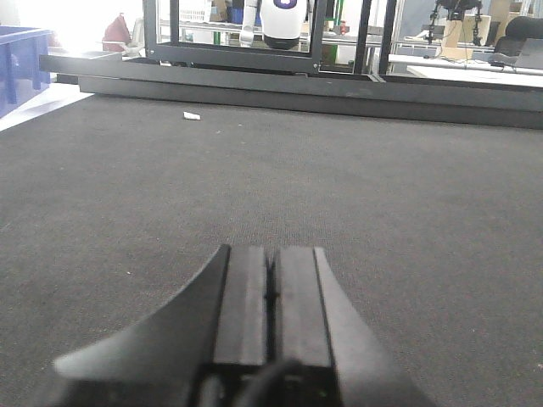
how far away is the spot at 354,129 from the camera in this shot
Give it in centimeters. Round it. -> 86
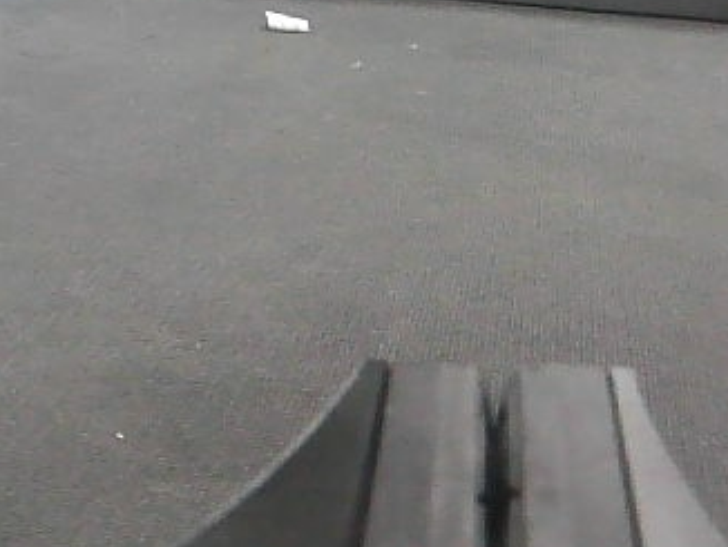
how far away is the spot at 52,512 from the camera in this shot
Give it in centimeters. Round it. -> 34
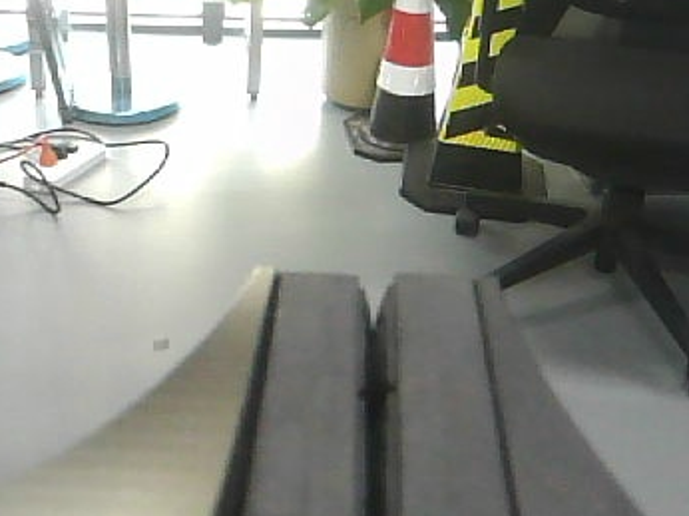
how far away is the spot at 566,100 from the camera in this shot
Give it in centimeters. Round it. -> 155
